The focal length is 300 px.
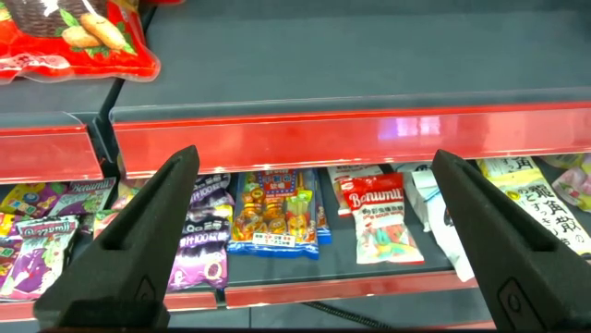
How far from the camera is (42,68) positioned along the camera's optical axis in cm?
22.2

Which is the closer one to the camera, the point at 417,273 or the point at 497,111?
the point at 497,111

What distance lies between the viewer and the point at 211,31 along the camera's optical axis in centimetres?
27.3

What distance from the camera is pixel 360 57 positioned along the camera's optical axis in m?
0.248

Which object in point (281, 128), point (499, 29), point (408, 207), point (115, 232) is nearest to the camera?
point (115, 232)

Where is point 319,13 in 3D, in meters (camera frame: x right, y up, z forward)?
(0.023, 0.153, 0.292)

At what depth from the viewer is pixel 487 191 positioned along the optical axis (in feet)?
0.318

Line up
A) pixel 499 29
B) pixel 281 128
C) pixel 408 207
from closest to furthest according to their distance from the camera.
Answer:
pixel 281 128, pixel 499 29, pixel 408 207

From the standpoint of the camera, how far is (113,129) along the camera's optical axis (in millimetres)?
218

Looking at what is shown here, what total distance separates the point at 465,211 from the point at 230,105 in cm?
16.5

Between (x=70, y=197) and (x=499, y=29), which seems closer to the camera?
(x=499, y=29)

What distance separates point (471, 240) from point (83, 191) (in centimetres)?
53.5

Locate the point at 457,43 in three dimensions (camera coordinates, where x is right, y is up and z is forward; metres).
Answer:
(0.142, 0.111, 0.260)

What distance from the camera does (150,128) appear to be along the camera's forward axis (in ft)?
0.669

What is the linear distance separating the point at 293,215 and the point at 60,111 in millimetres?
254

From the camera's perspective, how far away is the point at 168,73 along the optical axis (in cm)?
23.6

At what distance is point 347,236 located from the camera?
0.366 metres

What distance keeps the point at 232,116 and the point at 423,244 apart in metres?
0.268

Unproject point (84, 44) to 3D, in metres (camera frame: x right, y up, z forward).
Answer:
(-0.158, 0.094, 0.223)

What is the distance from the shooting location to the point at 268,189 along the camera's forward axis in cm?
47.2

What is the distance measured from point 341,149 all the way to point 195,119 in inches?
4.18

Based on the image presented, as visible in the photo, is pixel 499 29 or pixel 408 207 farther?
pixel 408 207

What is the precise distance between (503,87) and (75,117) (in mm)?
313
